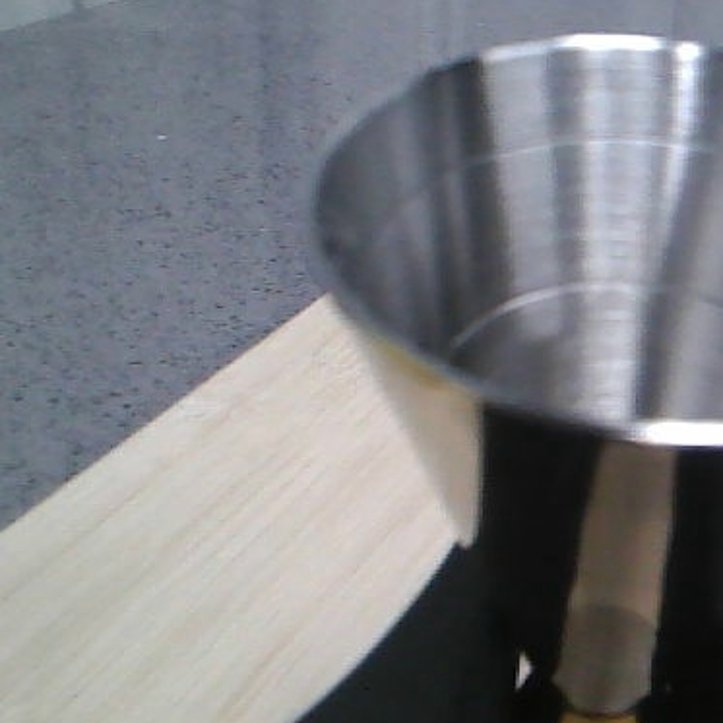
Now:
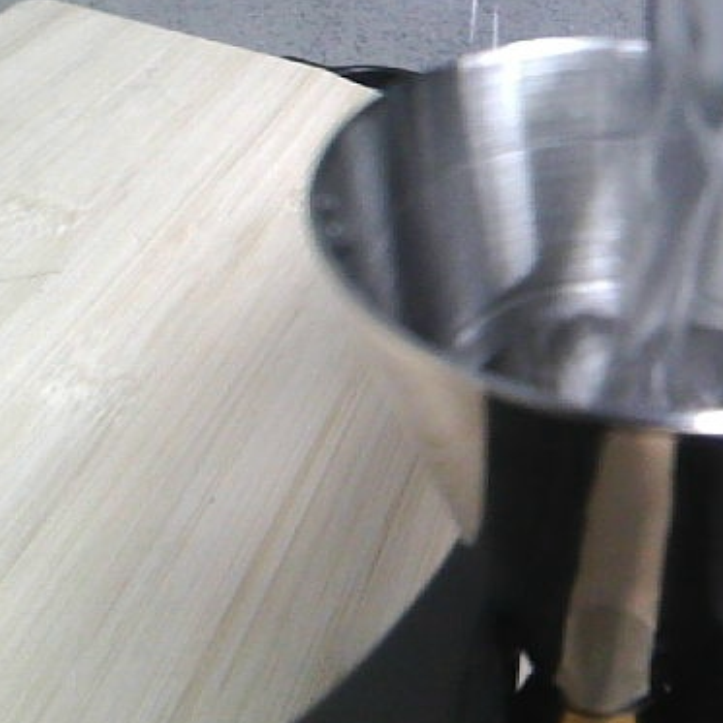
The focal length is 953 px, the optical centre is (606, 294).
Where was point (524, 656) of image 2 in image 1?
on the gripper
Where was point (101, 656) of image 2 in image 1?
out of view
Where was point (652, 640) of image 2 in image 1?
on the gripper
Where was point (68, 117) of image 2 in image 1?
hidden
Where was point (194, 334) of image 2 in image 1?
hidden
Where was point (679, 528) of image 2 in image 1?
on the gripper
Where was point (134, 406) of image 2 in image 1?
hidden
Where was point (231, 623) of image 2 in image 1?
out of view
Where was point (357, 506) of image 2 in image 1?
out of view
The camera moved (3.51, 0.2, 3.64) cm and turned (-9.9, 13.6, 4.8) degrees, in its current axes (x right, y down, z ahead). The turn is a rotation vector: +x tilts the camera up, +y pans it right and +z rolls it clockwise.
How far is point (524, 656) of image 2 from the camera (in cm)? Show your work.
In image 1: it moves with the camera, so can't triangulate
Depth ≈ 8.3 cm
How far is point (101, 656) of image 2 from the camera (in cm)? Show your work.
In image 1: out of view, so can't triangulate
Depth ≈ 16.5 cm
